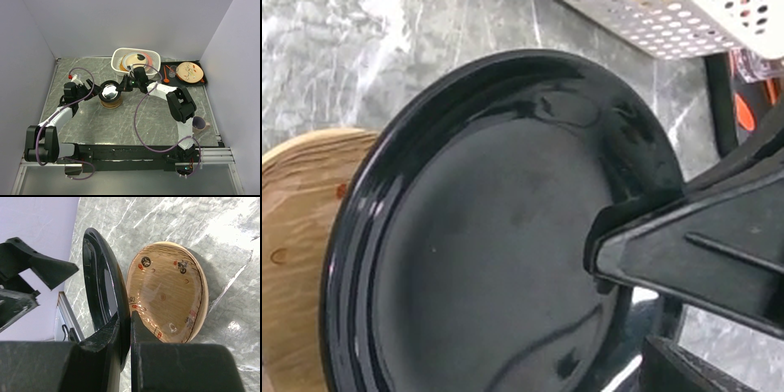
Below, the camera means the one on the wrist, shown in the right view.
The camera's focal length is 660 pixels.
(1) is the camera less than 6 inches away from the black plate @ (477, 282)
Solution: no
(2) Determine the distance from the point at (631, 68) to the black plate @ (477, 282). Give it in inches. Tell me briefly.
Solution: Around 12.6 inches, point to point.
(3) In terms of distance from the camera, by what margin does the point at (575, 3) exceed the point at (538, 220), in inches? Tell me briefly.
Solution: Estimated 8.0 inches.
